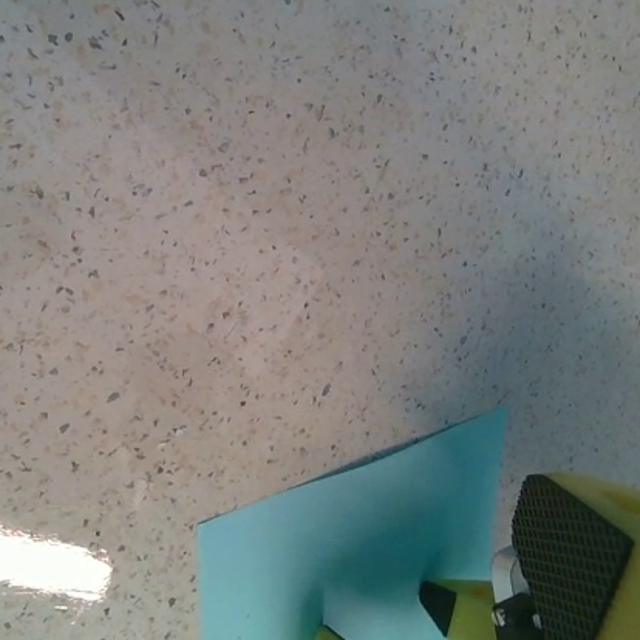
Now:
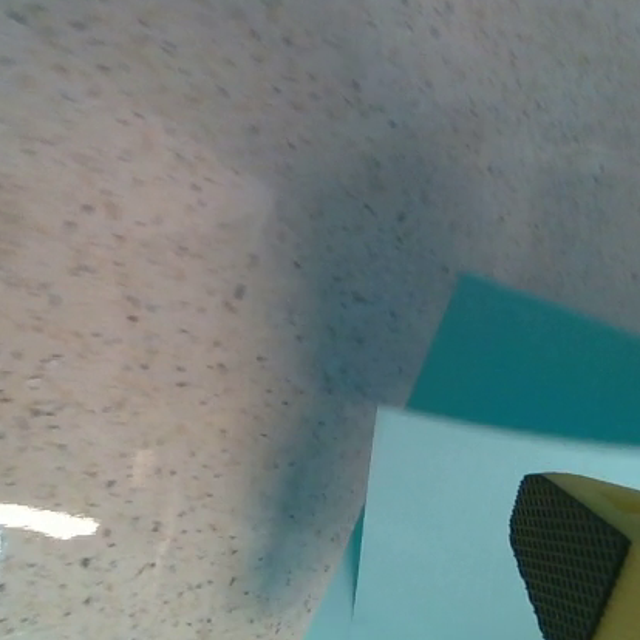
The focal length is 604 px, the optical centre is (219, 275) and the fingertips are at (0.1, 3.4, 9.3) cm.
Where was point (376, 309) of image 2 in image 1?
[433, 416]
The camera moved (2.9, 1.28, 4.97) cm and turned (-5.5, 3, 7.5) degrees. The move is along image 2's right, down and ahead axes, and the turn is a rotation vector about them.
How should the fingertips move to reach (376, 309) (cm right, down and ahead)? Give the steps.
In image 1: (433, 416)
Lens distortion: small
Corrected for the turn = (433, 416) rotated by (5.5, -3, -7.5) degrees = (407, 328)
Parallax in x = 407 - 376 = 31 px
Pixels from centre = 407 - 219 = 188 px
Depth = (focal length * move right - pixels from centre * move ahead) / parallax = (604 * 2.9 - 188 * 4.97) / 31 = (1751.6 - 934.36) / 31 = 817.24 / 31 = 26.4 cm
Right of the camera = (x - centre x) * depth / focal length = (376 - 219) * 26.4 / 604 = 6.9 cm
Down from the camera = (y - centre y) * depth / focal length = (309 - 275) * 26.4 / 604 = 1.5 cm
Offset = (right, down, depth) - fingertips = (6.9, 1.5, 26.4) - (0.1, 3.4, 9.3) = (6.8, -1.9, 17.1) cm
Between the fingers? no
